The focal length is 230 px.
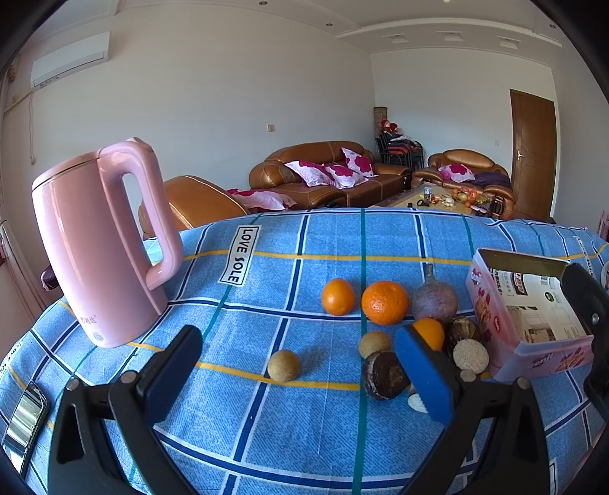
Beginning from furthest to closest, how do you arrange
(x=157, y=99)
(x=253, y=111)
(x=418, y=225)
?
(x=253, y=111), (x=157, y=99), (x=418, y=225)

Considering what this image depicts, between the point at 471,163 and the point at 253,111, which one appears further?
the point at 471,163

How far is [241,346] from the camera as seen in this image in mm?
199

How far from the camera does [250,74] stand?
190.2 cm

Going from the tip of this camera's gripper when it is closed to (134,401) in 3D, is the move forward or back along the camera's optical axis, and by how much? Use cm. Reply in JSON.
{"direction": "back", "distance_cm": 8.1}

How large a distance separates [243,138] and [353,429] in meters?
2.518

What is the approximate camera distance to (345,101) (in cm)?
294.5

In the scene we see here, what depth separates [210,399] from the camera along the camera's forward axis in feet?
0.490

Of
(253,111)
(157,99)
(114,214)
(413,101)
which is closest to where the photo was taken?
(114,214)

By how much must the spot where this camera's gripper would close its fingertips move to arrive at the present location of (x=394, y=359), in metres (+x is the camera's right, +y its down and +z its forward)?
(0.066, 0.033, 0.008)

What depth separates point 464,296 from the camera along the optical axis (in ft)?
0.709

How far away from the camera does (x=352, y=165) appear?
8.657ft

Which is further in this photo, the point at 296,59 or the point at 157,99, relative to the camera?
the point at 296,59

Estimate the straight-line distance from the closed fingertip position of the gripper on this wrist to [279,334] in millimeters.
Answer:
90

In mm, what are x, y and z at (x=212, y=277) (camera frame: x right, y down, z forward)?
(-109, 22, 285)

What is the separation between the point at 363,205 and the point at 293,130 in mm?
1299

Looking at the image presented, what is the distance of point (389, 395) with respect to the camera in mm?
129

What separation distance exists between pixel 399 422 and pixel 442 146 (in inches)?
167.13

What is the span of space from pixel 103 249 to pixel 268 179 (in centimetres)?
214.2

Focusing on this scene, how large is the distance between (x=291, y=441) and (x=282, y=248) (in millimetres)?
220

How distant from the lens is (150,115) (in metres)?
1.433

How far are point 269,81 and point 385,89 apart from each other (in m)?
2.487

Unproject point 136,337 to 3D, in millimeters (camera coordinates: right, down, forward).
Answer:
(-189, 91, 216)

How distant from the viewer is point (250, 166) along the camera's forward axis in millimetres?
2306

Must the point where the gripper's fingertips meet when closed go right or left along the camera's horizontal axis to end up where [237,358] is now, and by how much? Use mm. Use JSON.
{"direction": "left", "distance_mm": 52}

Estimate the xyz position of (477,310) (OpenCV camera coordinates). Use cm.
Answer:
(18.6, 5.2, 18.4)

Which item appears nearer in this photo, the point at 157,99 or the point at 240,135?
the point at 157,99
